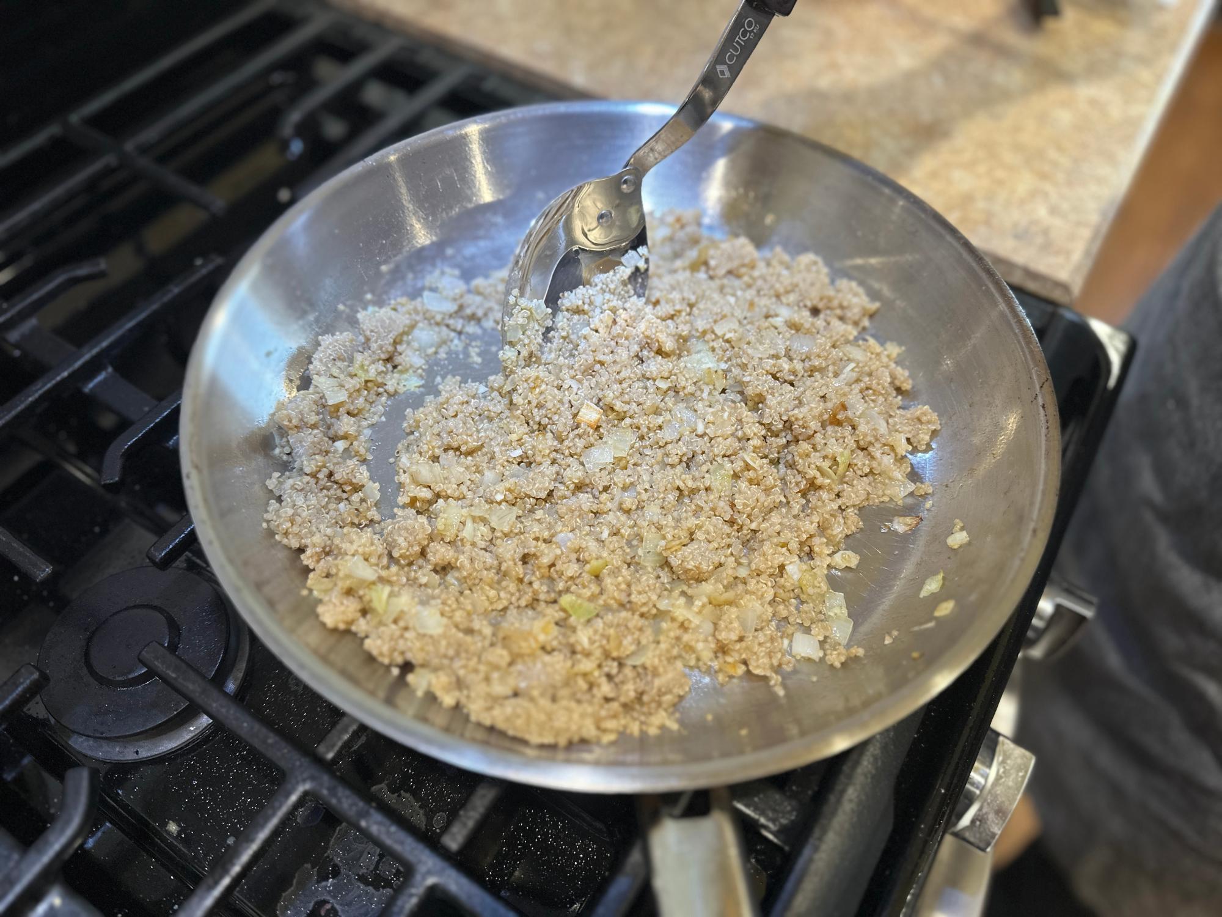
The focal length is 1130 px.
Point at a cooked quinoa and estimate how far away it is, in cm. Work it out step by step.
Pixel: (603, 484)
Opposite edges: (305, 557), (931, 411)
Size in pixels = sqrt((931 - 305)^2 + (557 - 411)^2) = 643 px
Physical size ≈ 24.7 cm
Distance = focal length * physical size / size in pixels = 1130 * 24.7 / 643 = 43.4 cm
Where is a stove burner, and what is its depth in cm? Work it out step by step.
Pixel: (116, 670)
Opposite edges: (62, 729), (216, 589)
Size in pixels = sqrt((216 - 62)^2 + (729 - 589)^2) = 208 px
Physical size ≈ 7.1 cm
Distance = focal length * physical size / size in pixels = 1130 * 7.1 / 208 = 38.6 cm
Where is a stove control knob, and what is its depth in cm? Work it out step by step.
Pixel: (991, 791)
Opposite edges: (970, 843), (1012, 742)
Size in pixels = sqrt((1012 - 970)^2 + (843 - 742)^2) = 109 px
Physical size ≈ 3.8 cm
Distance = focal length * physical size / size in pixels = 1130 * 3.8 / 109 = 39.4 cm
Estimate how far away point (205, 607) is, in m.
0.400
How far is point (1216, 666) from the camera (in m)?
0.522
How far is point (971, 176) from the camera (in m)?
0.573
